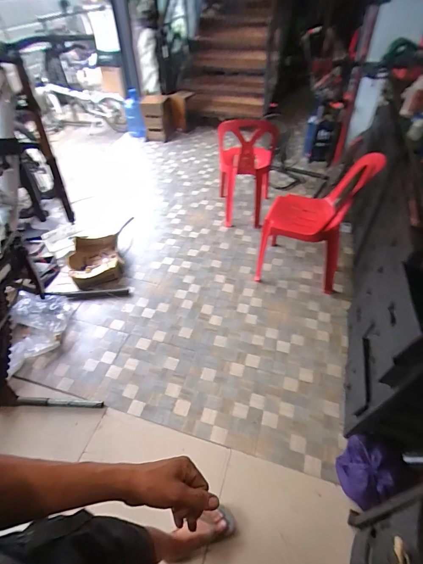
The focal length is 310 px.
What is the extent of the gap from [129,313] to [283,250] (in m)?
1.126

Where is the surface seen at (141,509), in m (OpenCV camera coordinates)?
(-0.238, 0.770, 1.042)

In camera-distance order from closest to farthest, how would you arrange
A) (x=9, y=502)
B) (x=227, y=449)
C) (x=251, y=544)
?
(x=9, y=502) < (x=251, y=544) < (x=227, y=449)

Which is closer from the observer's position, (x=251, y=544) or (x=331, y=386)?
(x=251, y=544)

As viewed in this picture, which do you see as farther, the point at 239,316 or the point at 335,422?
the point at 239,316

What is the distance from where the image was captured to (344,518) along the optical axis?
3.637 ft

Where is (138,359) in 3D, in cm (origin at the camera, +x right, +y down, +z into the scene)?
(-38.3, 41.0, 162.0)

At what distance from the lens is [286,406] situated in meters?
1.417

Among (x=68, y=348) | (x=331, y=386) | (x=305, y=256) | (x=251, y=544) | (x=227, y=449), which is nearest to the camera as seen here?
(x=251, y=544)

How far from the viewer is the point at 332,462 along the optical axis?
4.119 feet

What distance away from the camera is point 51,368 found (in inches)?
62.14

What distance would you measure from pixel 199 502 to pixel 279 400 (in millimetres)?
1091

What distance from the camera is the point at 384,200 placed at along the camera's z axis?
5.648 ft

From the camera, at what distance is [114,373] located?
1.566 metres

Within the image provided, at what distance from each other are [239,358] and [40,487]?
1.261 metres

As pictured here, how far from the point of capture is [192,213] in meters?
2.521

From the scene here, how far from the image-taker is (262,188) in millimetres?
2414

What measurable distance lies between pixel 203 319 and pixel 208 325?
0.181 ft

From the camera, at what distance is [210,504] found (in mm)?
433

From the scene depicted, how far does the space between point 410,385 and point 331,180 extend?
6.874 ft

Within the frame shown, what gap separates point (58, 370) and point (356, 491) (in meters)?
1.416

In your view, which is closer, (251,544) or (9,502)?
(9,502)

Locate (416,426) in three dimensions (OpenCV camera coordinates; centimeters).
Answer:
(72.2, 50.9, 108.4)
